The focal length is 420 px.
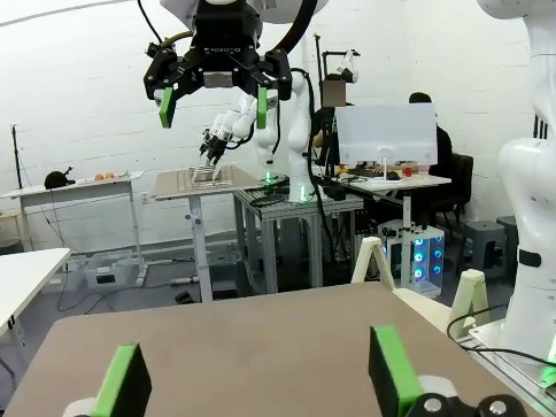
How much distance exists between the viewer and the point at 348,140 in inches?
107.54

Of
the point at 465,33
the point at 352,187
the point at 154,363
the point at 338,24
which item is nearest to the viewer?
the point at 154,363

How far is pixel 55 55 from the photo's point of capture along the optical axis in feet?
11.640

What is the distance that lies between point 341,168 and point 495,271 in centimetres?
143.9

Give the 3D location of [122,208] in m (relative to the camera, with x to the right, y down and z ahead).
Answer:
(-1.565, -0.010, 4.006)

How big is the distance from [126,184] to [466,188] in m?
2.780

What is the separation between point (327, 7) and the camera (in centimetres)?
400.4

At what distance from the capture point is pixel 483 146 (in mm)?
3387

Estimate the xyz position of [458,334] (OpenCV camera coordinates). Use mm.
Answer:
(399, 270, 826)

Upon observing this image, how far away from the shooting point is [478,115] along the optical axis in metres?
3.394

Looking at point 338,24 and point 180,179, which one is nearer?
point 180,179

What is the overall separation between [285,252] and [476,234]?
143.4cm

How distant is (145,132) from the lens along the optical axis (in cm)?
392.7

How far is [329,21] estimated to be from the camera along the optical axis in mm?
4037

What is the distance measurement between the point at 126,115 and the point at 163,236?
1.289 metres

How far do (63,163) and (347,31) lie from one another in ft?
10.516

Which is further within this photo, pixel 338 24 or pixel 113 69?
pixel 338 24

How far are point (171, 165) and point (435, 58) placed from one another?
2889 mm

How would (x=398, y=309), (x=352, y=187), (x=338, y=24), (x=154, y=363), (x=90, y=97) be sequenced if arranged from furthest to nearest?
(x=338, y=24) → (x=90, y=97) → (x=352, y=187) → (x=398, y=309) → (x=154, y=363)

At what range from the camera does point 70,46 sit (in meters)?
3.572

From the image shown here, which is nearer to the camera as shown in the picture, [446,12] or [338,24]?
[446,12]

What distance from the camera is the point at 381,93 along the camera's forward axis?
4329mm

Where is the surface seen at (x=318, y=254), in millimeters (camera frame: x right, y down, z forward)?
(245, 272, 2467)
